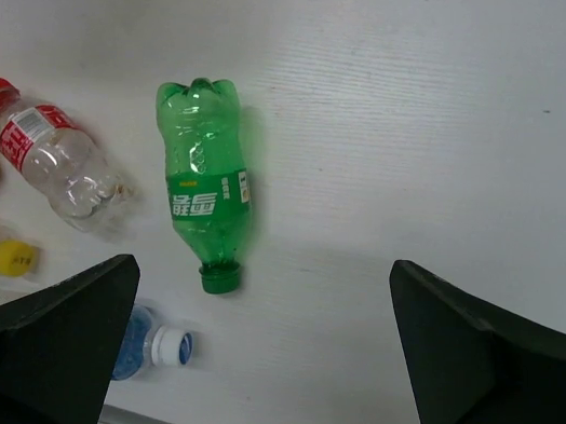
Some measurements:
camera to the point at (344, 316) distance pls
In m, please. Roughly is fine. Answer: Maybe 0.33 m.
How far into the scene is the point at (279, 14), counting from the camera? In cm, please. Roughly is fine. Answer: The point at (279, 14) sits about 35 cm away.
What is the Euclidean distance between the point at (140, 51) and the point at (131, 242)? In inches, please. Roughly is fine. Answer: Around 7 in, point to point.
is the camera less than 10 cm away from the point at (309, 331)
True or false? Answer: false
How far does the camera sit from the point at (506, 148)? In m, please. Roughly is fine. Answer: 0.31 m or so.
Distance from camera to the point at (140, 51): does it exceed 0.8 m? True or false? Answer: false
